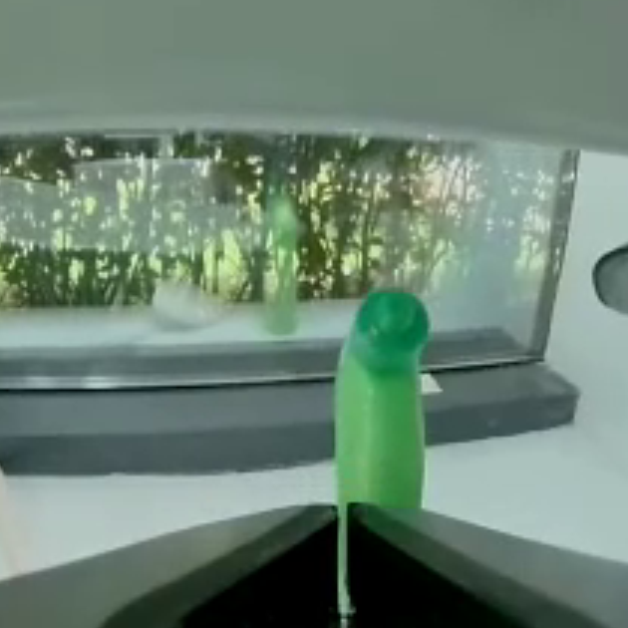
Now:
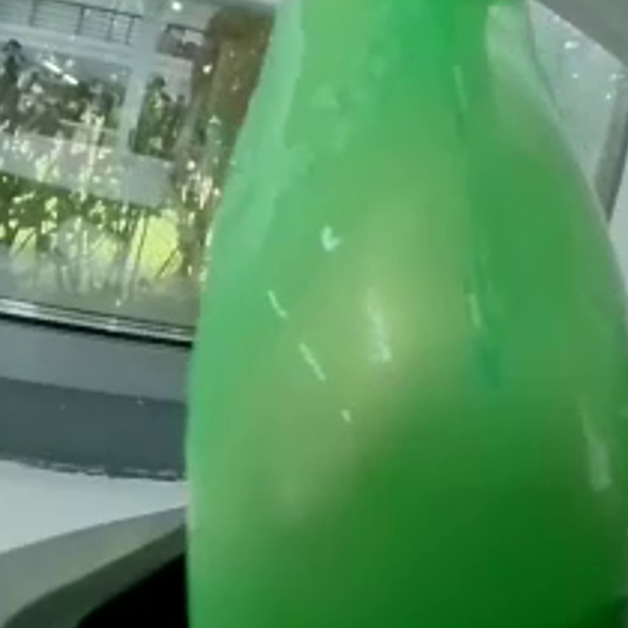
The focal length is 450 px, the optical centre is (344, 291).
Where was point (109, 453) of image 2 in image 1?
[242, 457]
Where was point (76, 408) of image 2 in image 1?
[221, 438]
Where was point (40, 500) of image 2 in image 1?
[212, 490]
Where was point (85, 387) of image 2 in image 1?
[223, 427]
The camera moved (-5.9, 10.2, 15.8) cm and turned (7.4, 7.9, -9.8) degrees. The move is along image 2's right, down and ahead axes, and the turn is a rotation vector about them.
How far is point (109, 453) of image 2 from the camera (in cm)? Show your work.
Match in image 1: (242, 457)
Lens distortion: too large to triangulate
Depth ≈ 21.2 cm
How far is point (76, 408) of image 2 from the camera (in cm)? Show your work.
Match in image 1: (221, 438)
Lens distortion: too large to triangulate
Depth ≈ 20.3 cm
